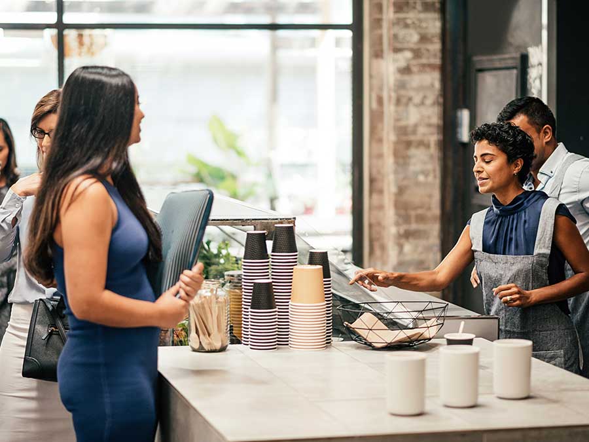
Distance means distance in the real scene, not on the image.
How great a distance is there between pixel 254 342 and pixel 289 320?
0.42 ft

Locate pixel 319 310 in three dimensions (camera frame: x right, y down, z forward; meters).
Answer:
(0.08, 0.27, 2.69)

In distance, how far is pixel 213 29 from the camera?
6.82 meters

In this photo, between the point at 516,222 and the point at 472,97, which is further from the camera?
the point at 472,97

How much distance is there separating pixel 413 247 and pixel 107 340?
4.70 meters

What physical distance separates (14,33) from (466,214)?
11.9ft

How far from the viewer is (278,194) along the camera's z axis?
23.0ft

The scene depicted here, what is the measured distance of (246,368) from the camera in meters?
2.46

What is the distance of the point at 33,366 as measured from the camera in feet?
9.06

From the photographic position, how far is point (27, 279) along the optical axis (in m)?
2.94

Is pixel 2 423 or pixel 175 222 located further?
pixel 2 423

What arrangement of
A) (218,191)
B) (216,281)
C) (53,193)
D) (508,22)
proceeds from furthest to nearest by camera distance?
(218,191) > (508,22) > (216,281) > (53,193)

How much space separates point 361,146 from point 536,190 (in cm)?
356

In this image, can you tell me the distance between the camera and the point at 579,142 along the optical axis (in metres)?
4.94

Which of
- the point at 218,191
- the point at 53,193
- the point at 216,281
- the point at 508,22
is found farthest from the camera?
the point at 218,191

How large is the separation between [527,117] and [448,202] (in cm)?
337

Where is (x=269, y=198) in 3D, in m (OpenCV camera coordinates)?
(-0.20, -0.18, 6.99)

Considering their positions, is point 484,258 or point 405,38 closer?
point 484,258

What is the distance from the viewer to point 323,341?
2.70 meters

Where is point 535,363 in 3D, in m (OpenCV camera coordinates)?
(0.68, 0.40, 2.50)

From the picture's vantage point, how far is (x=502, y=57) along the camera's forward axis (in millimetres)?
5859

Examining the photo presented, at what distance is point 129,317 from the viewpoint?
2.09 meters

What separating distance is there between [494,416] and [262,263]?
1.04 metres
